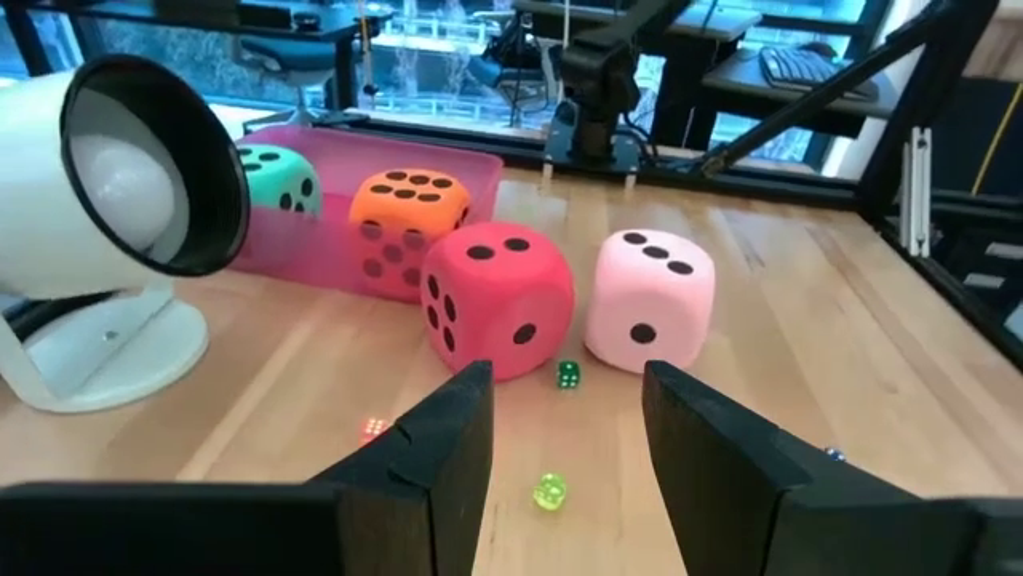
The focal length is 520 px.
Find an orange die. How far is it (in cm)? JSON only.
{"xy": [413, 199], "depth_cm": 39.8}
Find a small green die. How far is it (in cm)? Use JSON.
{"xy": [552, 488], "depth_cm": 28.3}
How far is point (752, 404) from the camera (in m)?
0.36
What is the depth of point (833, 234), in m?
0.61
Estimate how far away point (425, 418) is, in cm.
7.6
